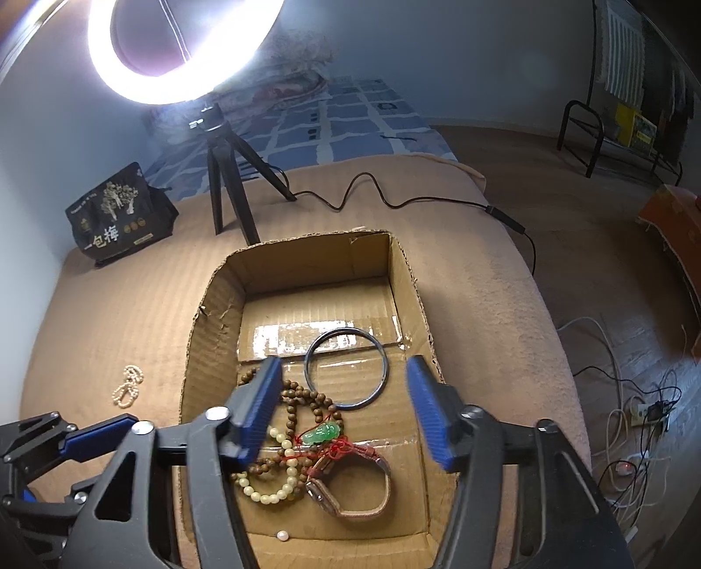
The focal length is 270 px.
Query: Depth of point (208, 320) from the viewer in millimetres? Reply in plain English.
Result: It's roughly 213 millimeters from the lens.
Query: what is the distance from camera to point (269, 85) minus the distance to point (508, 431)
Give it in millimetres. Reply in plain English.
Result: Point (269, 85) is 676 millimeters farther back.
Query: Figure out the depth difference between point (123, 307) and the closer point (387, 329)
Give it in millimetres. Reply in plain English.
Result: The gap is 79 millimeters.
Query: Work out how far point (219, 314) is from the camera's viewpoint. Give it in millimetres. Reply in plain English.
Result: Maybe 230 millimeters.
